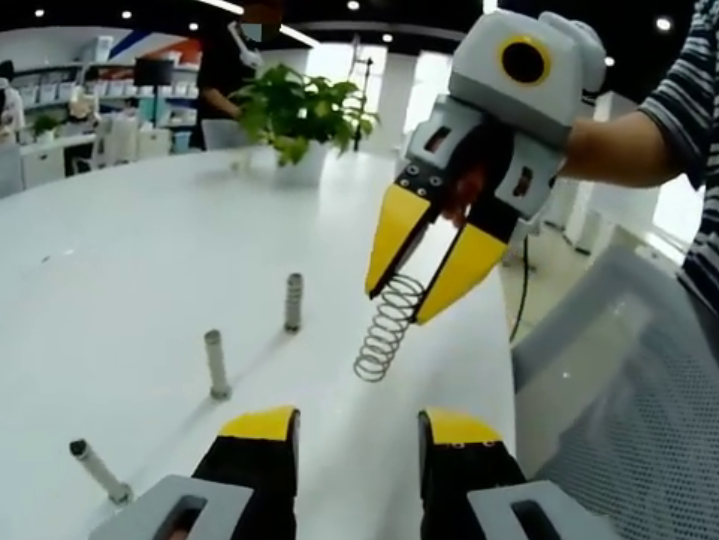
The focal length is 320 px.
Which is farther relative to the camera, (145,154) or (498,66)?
(145,154)

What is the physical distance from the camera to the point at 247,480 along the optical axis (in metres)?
0.063

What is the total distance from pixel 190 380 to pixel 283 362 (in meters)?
0.079

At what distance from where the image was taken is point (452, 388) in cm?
25.3

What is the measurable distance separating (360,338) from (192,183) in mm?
666

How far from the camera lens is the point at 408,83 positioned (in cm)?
426.8

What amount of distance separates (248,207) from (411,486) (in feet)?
1.858

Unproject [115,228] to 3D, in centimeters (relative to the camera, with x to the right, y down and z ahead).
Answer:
(-41.1, -6.8, 41.5)

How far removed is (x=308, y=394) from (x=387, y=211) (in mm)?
160

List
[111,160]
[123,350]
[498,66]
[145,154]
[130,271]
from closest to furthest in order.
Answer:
1. [498,66]
2. [123,350]
3. [130,271]
4. [111,160]
5. [145,154]

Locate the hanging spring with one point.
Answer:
[387, 326]

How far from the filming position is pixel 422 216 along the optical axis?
0.130 meters

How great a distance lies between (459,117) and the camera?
0.516ft

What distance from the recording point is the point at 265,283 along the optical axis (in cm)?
35.8

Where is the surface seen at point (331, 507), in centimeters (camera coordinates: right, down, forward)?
(-1.7, 13.8, 14.6)

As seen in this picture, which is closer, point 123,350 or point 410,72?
point 123,350

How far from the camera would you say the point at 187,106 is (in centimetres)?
394.9

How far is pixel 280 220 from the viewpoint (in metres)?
0.556
